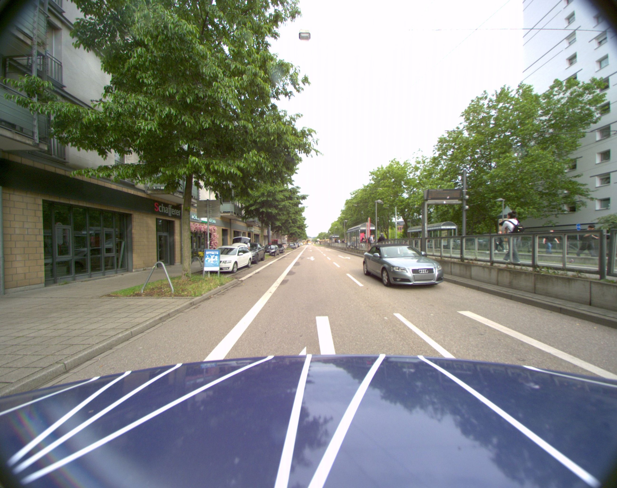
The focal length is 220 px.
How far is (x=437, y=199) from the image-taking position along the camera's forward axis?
10.1 m

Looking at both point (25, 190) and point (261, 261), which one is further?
point (261, 261)

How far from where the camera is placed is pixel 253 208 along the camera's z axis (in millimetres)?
21069

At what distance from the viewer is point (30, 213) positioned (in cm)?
697

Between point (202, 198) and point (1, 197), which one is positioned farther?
point (202, 198)

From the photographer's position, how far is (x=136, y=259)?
1117 centimetres

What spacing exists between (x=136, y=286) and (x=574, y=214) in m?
46.1

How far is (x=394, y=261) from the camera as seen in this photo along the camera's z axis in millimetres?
7608

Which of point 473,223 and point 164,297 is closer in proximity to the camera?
point 164,297

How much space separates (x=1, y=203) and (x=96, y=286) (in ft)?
11.3

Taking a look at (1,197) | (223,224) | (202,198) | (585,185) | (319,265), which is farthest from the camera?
(585,185)

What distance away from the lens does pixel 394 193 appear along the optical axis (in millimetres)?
41722

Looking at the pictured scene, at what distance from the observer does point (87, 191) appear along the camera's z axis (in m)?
8.62

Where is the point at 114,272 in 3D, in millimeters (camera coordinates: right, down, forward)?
(-9319, 1250, 10359)

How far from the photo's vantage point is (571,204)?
28.8 meters

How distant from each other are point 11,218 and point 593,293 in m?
14.6

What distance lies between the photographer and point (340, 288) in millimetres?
7898

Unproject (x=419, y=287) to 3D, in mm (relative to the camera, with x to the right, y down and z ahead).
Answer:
(3787, 1400, 7474)

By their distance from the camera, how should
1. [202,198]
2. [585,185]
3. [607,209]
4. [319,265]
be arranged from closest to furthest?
[319,265] → [202,198] → [607,209] → [585,185]

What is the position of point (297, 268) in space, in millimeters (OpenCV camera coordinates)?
(-818, 1449, 14173)

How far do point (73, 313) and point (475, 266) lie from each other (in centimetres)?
1123

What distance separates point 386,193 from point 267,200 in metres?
26.3

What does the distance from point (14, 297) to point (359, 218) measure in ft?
219
